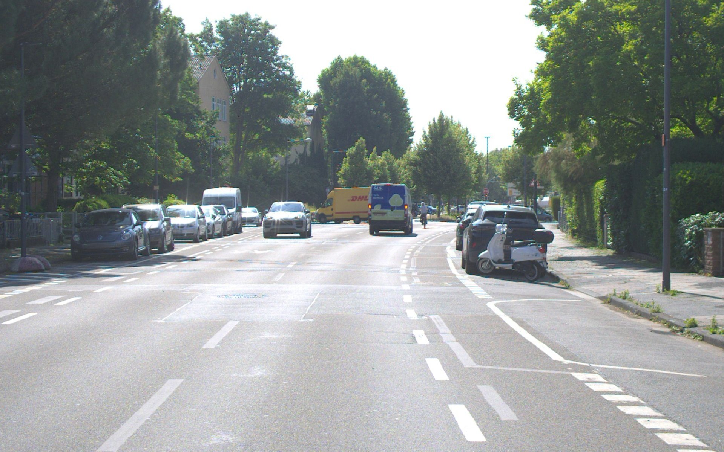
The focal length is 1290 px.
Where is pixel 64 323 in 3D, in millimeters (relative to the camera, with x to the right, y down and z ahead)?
(-3618, 1246, 15852)

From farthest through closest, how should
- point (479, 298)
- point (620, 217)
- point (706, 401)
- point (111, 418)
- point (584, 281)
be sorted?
point (620, 217)
point (584, 281)
point (479, 298)
point (706, 401)
point (111, 418)

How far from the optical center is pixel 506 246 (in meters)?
28.3

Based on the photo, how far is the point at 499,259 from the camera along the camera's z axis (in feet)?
93.7

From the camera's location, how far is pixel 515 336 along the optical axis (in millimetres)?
15053

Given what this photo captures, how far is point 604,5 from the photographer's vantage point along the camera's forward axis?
35.1 metres

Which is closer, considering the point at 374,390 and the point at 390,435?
the point at 390,435

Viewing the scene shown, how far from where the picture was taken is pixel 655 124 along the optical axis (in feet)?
125

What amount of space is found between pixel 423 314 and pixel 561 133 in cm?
2274

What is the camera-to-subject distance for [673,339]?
51.3ft

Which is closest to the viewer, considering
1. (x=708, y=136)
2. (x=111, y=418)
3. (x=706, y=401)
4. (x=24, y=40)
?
(x=111, y=418)

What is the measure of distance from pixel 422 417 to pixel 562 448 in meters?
1.32

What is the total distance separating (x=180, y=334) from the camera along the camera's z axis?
574 inches

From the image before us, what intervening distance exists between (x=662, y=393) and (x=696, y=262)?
19.2m

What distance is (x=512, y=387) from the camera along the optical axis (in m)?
10.7

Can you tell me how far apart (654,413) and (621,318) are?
926 cm

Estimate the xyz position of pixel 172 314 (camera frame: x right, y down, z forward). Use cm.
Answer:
(-249, 123, 1720)

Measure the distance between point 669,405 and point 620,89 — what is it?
25.5 meters

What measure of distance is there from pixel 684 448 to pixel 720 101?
1033 inches

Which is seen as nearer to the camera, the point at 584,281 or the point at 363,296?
the point at 363,296

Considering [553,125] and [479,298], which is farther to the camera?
[553,125]

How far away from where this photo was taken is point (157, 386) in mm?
10565

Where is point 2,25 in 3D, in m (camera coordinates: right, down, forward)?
(-8.51, -4.63, 30.77)
